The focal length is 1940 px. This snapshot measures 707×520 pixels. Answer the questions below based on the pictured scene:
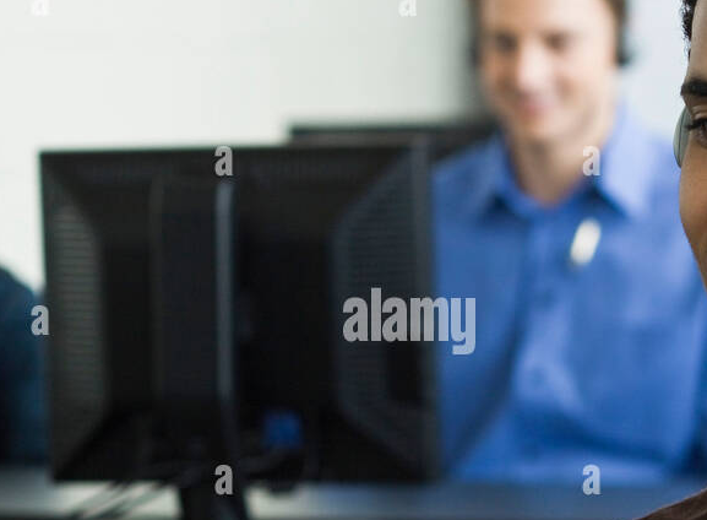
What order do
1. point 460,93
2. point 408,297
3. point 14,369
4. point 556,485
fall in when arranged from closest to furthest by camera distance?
point 408,297, point 556,485, point 14,369, point 460,93

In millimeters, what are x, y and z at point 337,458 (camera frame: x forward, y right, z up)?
(2201, -18, -225)

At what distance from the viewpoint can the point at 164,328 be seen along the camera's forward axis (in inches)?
85.0

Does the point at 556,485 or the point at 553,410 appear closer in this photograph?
the point at 556,485

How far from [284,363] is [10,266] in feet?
6.41

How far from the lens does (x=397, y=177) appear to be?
2.18 metres

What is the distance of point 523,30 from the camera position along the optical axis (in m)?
3.35

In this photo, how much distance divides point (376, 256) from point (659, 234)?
113cm

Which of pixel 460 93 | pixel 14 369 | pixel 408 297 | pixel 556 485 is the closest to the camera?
pixel 408 297

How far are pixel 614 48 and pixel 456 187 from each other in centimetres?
36

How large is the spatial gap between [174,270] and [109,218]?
0.11 metres

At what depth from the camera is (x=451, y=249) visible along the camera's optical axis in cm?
336

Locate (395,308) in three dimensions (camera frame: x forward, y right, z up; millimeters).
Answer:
(2166, 47, -54)

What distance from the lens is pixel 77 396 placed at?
2241 millimetres

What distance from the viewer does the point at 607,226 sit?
324 cm

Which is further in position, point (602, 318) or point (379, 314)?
point (602, 318)

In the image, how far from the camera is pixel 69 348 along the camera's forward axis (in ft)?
7.36

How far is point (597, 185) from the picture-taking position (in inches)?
127

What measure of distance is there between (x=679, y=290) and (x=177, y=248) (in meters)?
1.21

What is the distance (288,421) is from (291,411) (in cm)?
2

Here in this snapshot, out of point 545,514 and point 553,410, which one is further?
point 553,410

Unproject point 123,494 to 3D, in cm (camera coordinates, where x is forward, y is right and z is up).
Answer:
(230, -27, -28)

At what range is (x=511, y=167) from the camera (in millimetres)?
3355
